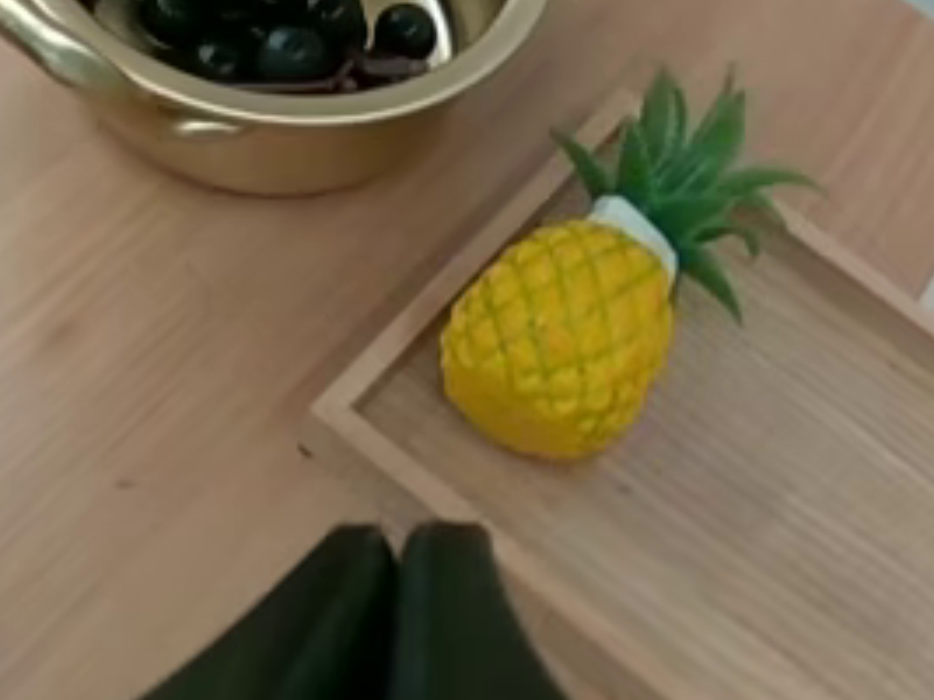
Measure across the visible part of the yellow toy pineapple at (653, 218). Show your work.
True size: about 12.3 cm
Edge pixels: (513, 447), (733, 89)
Size in the image = sqrt((733 - 513)^2 + (447 - 89)^2) = 420 px
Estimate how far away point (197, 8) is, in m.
0.41
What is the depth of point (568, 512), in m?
0.39
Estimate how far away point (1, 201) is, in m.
0.41
